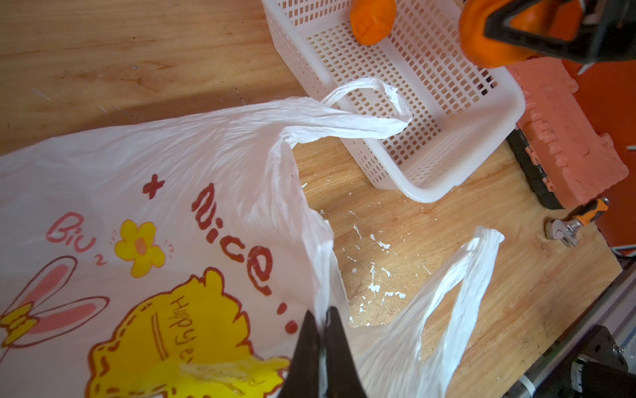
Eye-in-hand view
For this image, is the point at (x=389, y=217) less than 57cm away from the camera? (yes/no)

yes

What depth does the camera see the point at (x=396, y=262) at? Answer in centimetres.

31.6cm

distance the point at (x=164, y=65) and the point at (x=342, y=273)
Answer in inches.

14.1in

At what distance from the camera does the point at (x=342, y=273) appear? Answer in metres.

0.293m

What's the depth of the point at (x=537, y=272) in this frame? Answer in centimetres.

37.4cm

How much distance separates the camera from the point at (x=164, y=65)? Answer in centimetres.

30.6cm

